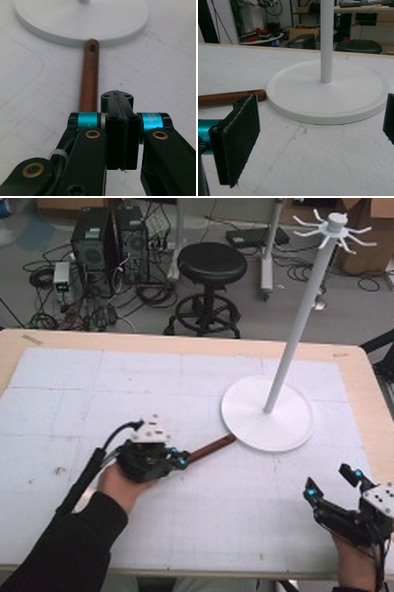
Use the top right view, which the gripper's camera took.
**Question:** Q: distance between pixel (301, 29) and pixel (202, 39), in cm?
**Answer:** About 164 cm.

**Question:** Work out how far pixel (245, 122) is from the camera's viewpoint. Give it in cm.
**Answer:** Its depth is about 9 cm.

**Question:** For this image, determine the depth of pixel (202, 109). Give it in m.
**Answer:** 0.28 m or so.

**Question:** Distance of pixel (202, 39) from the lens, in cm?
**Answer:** Pixel (202, 39) sits about 146 cm away.

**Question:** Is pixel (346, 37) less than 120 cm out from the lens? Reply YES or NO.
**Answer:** NO

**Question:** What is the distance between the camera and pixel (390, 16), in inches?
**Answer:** Somewhere near 80 in.

